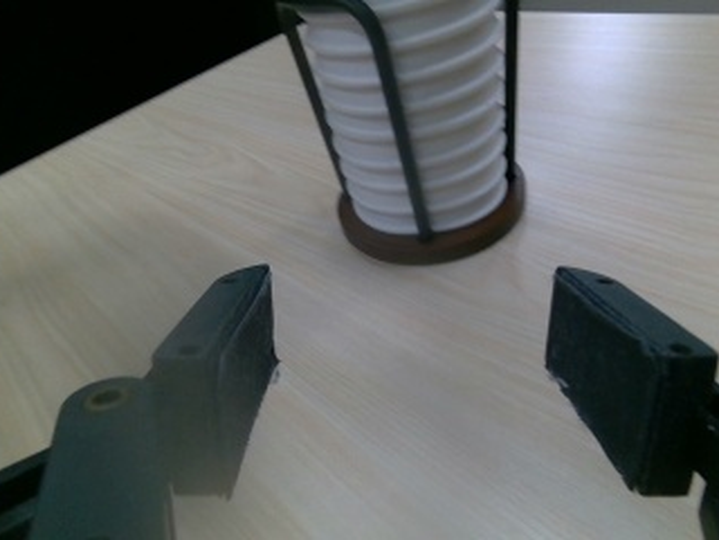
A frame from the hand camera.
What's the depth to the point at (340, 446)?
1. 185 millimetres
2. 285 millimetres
1
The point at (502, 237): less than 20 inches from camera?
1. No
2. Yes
2
